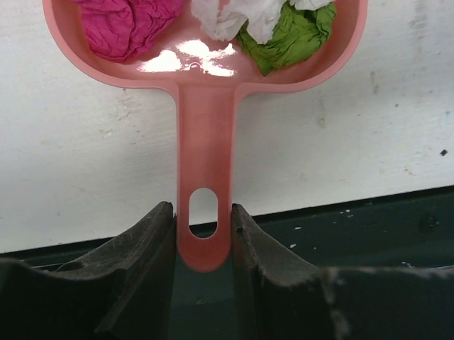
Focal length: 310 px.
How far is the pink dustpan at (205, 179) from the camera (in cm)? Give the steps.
True span ≈ 10.9 cm
Edge pixels: (205, 35), (205, 270)
Apparent span = 270 − 35 = 235 px
Distance from the camera = focal length × true span / apparent span = 310 × 10.9 / 235 = 14.4 cm
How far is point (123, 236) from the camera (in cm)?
9.7
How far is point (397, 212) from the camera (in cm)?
21.6
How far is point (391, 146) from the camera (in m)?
0.198
